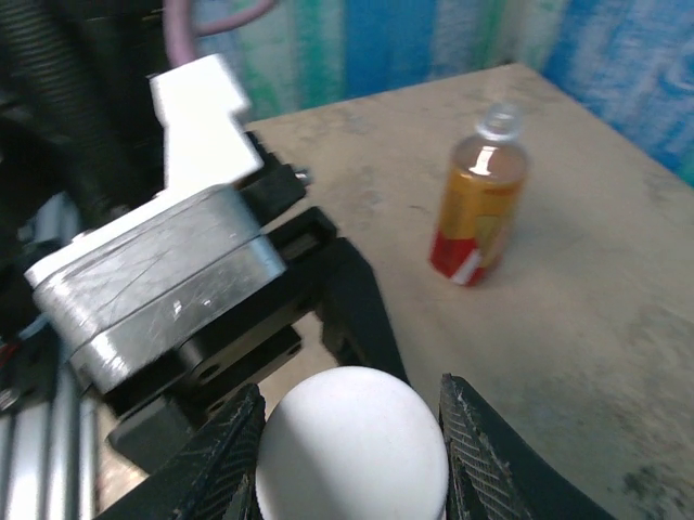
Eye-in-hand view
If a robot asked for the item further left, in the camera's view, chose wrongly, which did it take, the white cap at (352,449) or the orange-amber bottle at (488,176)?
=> the orange-amber bottle
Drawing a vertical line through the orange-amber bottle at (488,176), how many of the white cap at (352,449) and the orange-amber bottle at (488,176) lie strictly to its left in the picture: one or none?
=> one
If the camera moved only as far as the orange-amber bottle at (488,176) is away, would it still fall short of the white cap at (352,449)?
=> no
